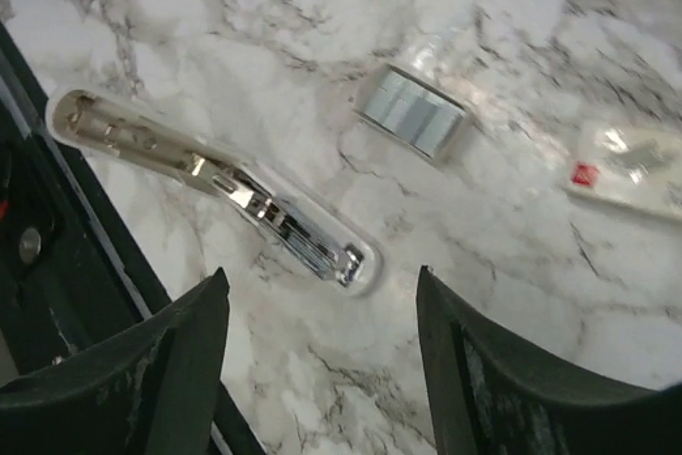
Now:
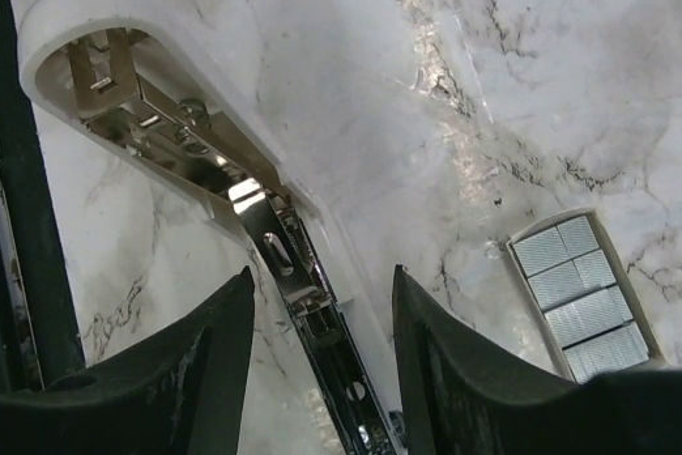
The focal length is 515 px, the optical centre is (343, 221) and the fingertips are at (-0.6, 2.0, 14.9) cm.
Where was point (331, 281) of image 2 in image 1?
[269, 190]
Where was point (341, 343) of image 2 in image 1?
[285, 216]
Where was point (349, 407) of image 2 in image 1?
[311, 252]
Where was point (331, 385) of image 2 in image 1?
[297, 248]
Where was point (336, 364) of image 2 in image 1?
[294, 233]
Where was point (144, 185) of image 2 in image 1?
[185, 220]
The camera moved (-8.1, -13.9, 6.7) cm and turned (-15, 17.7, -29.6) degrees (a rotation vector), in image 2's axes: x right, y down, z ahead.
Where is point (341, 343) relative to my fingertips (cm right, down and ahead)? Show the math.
Same point in image 1: (285, 216)
Lens distortion: small
With the camera's turn undone = (285, 216) rotated by (15, -17.7, 29.6) degrees = (162, 0)
Parallax in y = 0 − 343 = -343 px
Pixels from centre = 0 − 221 = -221 px
Depth = (focal length × move down − pixels from centre × move ahead) / parallax = (515 × (-13.9) − (-221) × 6.7) / (-343) = (-7158.5 − (-1480.7)) / (-343) = -5677.8 / (-343) = 16.6 cm
Right of the camera = (x − centre x) × depth / focal length = (341 − 343) × 16.6 / 515 = -0.1 cm
Down from the camera = (y − centre y) × depth / focal length = (343 − 221) × 16.6 / 515 = 3.9 cm
From the fingertips = (right, down, depth) − fingertips = (-0.1, 3.9, 16.6) − (-0.6, 2.0, 14.9) = (0.5, 1.9, 1.7) cm
Between the fingers? no
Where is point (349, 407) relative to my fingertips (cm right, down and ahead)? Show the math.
Same point in image 1: (311, 252)
Lens distortion: small
With the camera's turn undone = (311, 252) rotated by (15, -17.7, 29.6) degrees = (170, 53)
Parallax in y = 53 − 407 = -354 px
Pixels from centre = 53 − 221 = -168 px
Depth = (focal length × move down − pixels from centre × move ahead) / parallax = (515 × (-13.9) − (-168) × 6.7) / (-354) = (-7158.5 − (-1125.6)) / (-354) = -6032.9 / (-354) = 17.0 cm
Right of the camera = (x − centre x) × depth / focal length = (349 − 343) × 17.0 / 515 = 0.2 cm
Down from the camera = (y − centre y) × depth / focal length = (407 − 221) × 17.0 / 515 = 6.1 cm
From the fingertips = (right, down, depth) − fingertips = (0.2, 6.1, 17.0) − (-0.6, 2.0, 14.9) = (0.8, 4.1, 2.1) cm
Between the fingers? no
